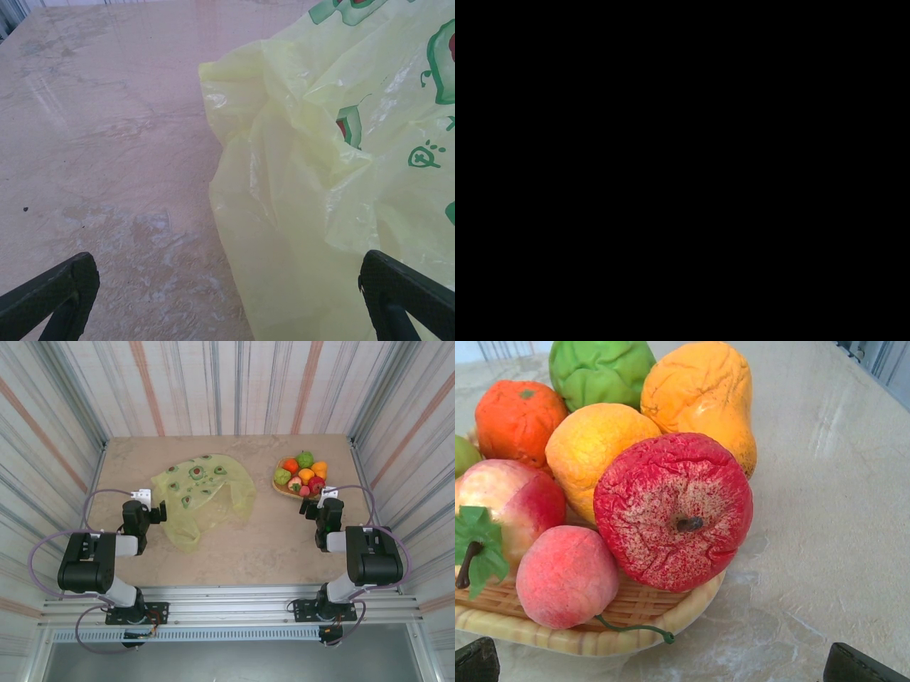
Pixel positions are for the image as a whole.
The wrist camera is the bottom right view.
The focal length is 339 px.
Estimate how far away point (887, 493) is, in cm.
21.4
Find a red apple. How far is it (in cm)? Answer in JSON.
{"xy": [674, 513], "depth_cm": 12.2}
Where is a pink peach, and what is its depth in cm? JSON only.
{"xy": [566, 577], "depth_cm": 12.7}
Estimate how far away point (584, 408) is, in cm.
16.9
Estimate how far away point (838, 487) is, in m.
0.220
